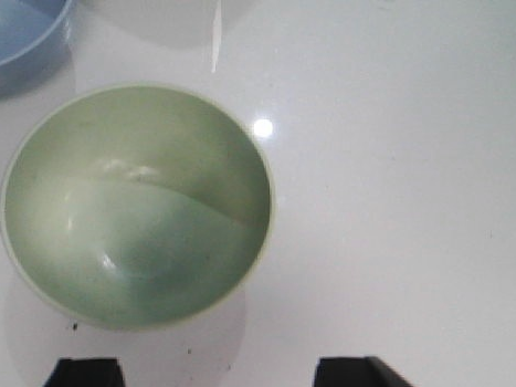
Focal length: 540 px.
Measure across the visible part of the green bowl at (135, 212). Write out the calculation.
True size: about 12.7 cm
Opposite edges: (0, 207), (271, 207)
Size in pixels = 271 - 0 = 271 px
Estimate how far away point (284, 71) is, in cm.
35.9
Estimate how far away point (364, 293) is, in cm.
31.4
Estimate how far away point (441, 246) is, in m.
0.325
